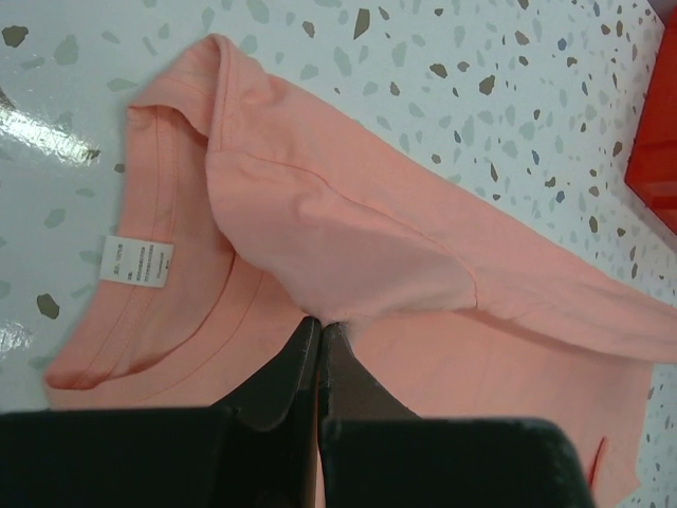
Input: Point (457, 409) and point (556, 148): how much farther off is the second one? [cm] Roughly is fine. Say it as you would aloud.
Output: six centimetres
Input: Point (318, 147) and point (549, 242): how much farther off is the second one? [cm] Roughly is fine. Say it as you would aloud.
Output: fourteen centimetres
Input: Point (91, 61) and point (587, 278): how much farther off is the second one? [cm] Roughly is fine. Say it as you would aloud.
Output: twenty-one centimetres
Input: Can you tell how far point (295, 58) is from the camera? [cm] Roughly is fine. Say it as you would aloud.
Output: twenty-eight centimetres
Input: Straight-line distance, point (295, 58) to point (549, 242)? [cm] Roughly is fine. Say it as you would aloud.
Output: thirty centimetres
